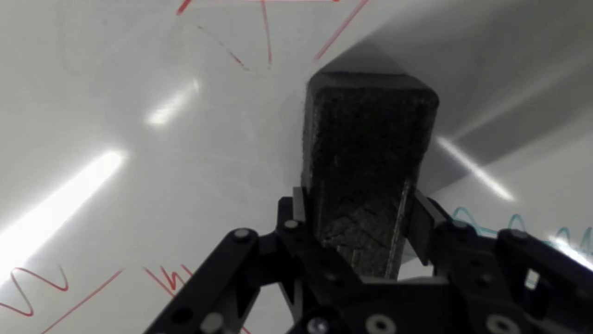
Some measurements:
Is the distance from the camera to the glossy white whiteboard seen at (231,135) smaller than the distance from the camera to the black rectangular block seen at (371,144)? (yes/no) No
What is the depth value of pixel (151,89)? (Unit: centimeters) 14.7 cm
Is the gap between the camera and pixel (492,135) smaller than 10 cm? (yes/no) No
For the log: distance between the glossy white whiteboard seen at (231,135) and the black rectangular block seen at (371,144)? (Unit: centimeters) 6.9 cm
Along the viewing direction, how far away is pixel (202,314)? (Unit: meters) 0.083 m
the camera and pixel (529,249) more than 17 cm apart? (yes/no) No
